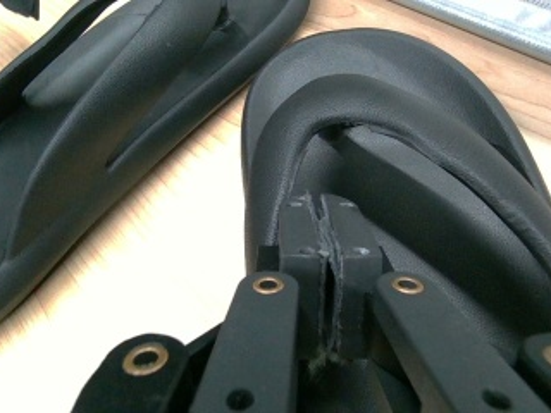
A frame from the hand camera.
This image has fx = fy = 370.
[INFO] the surface at 519,243 depth estimate: 9.7 cm
[INFO] depth reading for the surface at 474,284: 11.1 cm
[INFO] the surface at 262,50 camera depth: 20.0 cm
[INFO] the surface at 0,219 camera range: 18.0 cm
[INFO] the surface at 74,186 camera depth: 17.0 cm
[INFO] depth of the surface at 255,36: 20.0 cm
[INFO] measured distance the surface at 74,186 to the surface at 262,50: 11.6 cm
